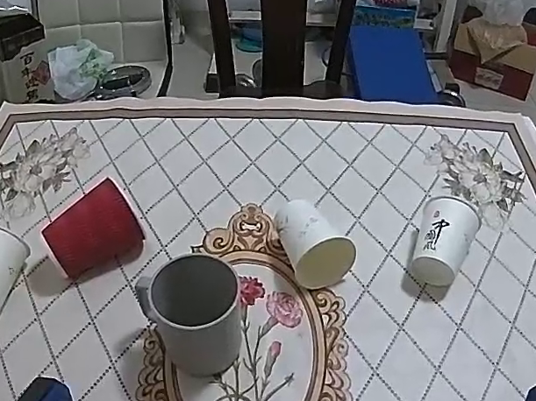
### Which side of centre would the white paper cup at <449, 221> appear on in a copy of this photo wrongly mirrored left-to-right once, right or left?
Left.

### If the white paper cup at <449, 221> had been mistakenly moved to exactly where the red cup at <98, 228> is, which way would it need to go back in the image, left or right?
Right.

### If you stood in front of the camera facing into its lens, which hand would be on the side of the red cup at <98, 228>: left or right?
Right.

